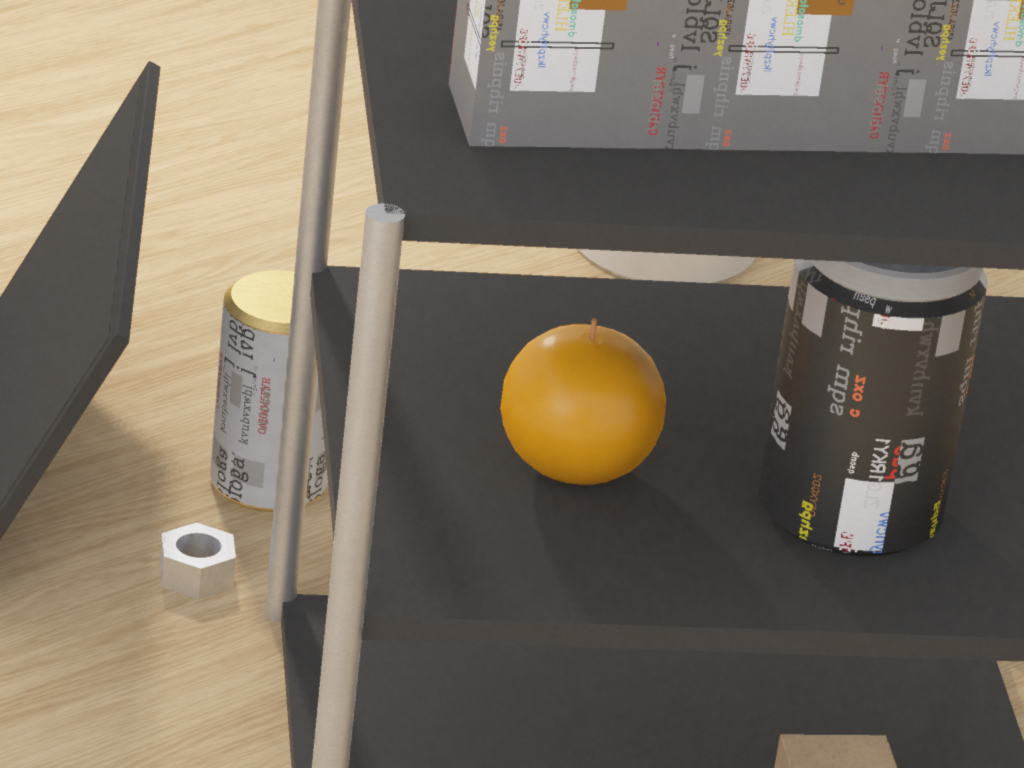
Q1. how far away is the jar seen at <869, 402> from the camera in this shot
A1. Approx. 5.8ft.

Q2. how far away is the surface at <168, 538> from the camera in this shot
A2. Approx. 7.0ft.

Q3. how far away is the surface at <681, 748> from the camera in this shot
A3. Approx. 6.6ft.

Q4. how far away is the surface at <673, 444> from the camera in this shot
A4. Approx. 6.2ft.

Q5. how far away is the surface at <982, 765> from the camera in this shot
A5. Approx. 6.7ft.

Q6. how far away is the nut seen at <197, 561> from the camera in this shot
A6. Approx. 6.9ft.

